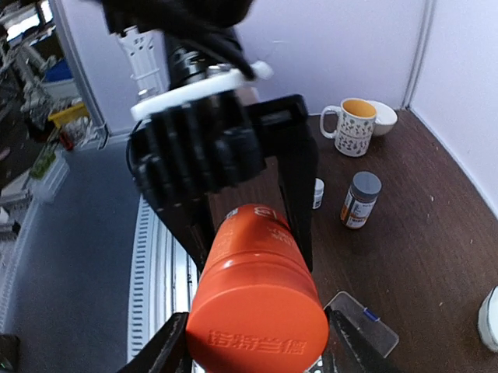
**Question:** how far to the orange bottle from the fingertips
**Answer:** ~2.0 cm

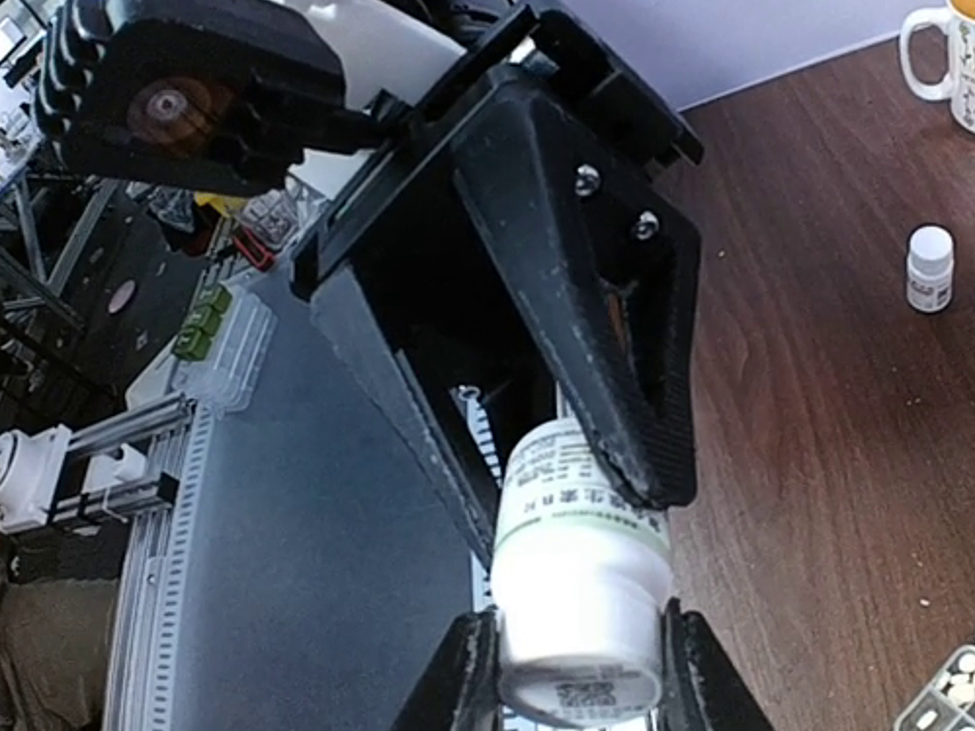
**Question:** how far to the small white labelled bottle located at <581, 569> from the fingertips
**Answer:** ~1.4 cm

